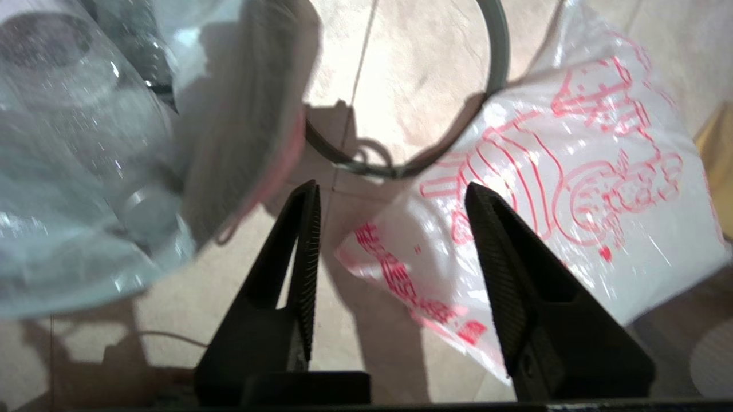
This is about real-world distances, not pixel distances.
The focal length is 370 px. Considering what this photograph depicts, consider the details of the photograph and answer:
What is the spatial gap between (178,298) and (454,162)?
0.389m

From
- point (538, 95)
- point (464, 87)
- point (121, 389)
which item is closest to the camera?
point (538, 95)

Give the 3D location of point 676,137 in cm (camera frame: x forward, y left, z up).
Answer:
(38.1, -32.0, 7.6)

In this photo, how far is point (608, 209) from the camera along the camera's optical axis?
0.406m

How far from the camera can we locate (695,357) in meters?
0.496

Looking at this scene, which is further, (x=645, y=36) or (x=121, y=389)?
(x=121, y=389)

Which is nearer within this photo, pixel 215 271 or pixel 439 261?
pixel 439 261

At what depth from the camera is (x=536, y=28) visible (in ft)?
1.371

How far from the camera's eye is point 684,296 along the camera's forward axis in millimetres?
543

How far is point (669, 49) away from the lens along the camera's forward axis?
1.467 ft

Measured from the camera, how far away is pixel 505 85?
43.2cm

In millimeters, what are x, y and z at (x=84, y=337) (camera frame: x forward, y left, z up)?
(479, 374, -168)

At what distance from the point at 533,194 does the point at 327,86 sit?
0.251 metres

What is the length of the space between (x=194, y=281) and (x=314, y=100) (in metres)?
0.278

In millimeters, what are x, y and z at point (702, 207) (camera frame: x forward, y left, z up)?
(419, -382, 3)

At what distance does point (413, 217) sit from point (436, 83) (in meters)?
0.160

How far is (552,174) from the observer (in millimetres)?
373

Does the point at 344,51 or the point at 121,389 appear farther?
the point at 121,389

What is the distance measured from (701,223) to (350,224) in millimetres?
417

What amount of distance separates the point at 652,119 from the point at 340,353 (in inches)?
19.04

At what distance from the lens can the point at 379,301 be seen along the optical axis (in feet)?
1.738

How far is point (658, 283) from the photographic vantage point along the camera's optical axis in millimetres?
446

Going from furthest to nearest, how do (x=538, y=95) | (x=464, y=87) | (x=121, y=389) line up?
(x=121, y=389), (x=464, y=87), (x=538, y=95)
